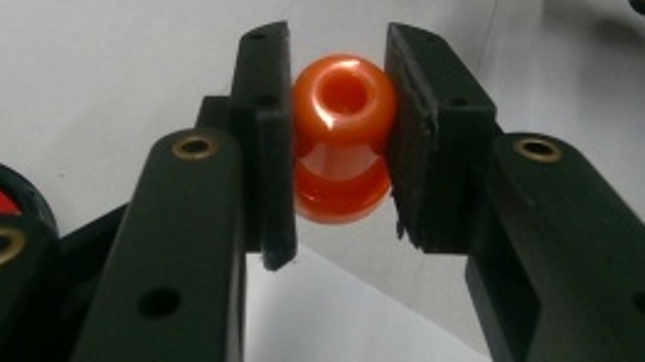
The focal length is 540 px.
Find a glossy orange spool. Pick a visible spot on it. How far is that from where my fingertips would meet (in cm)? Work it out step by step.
Where the fingertips would meet: at (324, 97), depth: about 10.8 cm
Glossy orange spool: at (340, 89), depth: about 10.2 cm
Ahead = object depth - fingertip depth = 10.2 - 10.8 = -0.6 cm
Right of the fingertips: about 0.3 cm
Down from the fingertips: about -0.1 cm
Distance = sqrt(ahead^2 + right^2 + down^2) = sqrt((-0.6)^2 + 0.3^2 + (-0.1)^2) = 0.7 cm
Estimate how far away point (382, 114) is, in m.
0.098
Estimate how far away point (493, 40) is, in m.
0.275
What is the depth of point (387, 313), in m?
0.167
